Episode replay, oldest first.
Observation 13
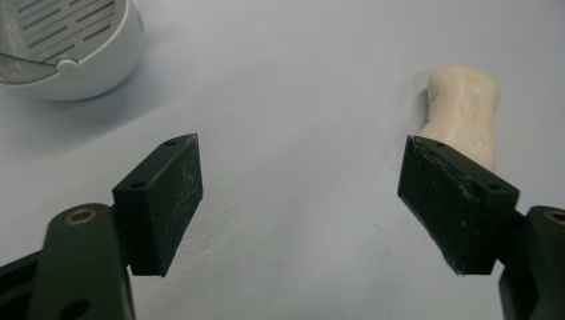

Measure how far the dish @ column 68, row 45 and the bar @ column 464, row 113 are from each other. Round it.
25 centimetres
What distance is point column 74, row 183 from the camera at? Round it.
17 centimetres
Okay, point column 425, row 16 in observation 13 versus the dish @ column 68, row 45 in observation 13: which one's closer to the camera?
the dish @ column 68, row 45 in observation 13
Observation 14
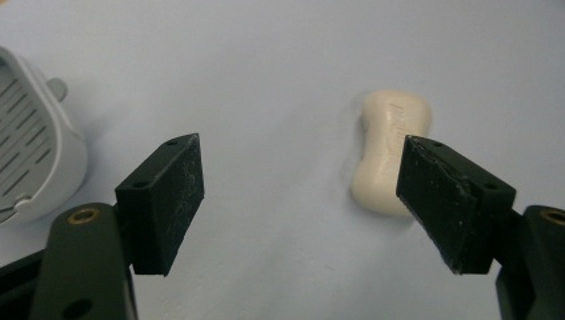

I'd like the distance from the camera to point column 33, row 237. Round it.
21 centimetres
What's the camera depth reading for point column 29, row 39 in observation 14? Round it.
26 centimetres
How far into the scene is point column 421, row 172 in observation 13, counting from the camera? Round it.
9 centimetres
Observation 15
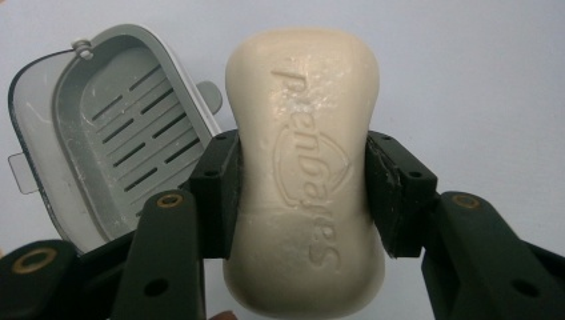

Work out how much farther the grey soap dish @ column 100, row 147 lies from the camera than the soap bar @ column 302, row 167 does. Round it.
9 centimetres
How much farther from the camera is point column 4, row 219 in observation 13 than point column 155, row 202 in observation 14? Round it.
8 centimetres
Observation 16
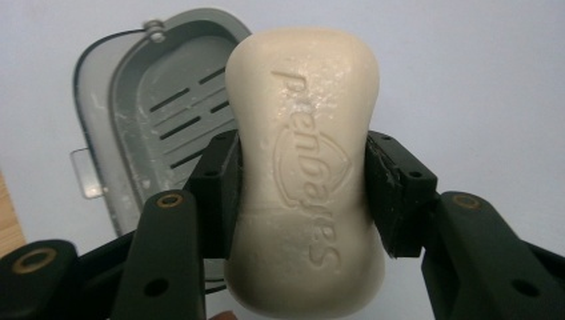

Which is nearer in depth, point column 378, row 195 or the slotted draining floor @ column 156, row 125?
point column 378, row 195
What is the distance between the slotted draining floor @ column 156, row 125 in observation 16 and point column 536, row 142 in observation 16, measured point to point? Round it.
23 centimetres
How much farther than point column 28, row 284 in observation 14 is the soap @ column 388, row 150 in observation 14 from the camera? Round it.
13 centimetres
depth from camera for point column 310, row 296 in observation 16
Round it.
8 centimetres
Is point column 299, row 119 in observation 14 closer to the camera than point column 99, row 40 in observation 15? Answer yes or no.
no
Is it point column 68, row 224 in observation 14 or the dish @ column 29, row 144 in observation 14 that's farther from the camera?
the dish @ column 29, row 144 in observation 14
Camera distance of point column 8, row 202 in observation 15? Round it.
19 centimetres
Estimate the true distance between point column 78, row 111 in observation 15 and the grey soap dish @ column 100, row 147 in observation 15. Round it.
3 centimetres
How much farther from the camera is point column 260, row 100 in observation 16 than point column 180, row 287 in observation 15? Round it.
3 centimetres
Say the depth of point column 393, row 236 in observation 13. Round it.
17 centimetres
